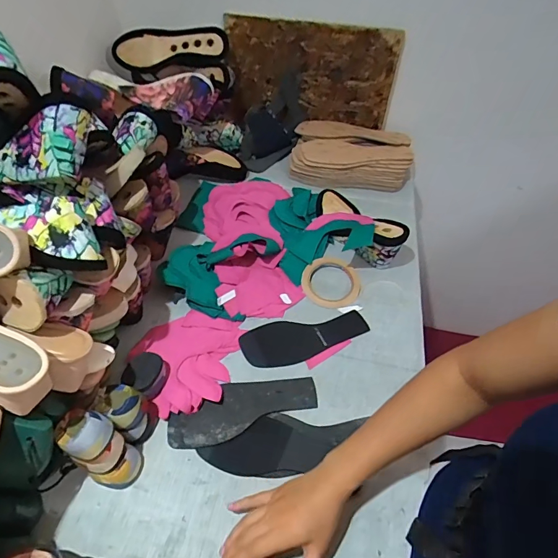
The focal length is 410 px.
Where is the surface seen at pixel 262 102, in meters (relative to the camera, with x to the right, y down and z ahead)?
(-0.040, -0.427, 0.989)

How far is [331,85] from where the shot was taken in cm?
93.3

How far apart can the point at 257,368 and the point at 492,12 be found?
0.758 meters

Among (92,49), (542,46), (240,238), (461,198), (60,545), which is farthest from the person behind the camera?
(461,198)

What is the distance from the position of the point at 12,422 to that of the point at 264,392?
306 millimetres

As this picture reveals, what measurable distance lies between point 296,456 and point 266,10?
866mm

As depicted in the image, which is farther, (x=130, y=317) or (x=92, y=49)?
(x=92, y=49)

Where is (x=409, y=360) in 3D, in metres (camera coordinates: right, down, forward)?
(0.201, 0.126, 0.630)

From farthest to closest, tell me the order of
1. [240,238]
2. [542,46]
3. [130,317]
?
[542,46]
[240,238]
[130,317]

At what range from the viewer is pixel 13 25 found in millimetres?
630

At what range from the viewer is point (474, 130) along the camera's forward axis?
1009 millimetres

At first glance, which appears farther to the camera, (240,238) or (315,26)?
(315,26)

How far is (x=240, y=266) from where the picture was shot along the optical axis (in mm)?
717

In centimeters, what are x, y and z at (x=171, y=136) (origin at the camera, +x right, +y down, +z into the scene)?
(-21.2, -28.2, 80.9)

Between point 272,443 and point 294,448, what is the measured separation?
0.029 meters

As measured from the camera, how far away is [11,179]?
0.509m

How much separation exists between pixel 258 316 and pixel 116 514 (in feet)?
1.091

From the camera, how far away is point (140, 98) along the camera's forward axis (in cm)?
79.4

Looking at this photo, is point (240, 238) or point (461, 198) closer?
point (240, 238)

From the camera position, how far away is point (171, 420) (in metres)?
0.565

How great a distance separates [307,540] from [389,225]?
492 millimetres

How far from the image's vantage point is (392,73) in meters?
0.897

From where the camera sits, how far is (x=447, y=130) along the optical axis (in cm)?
100.2
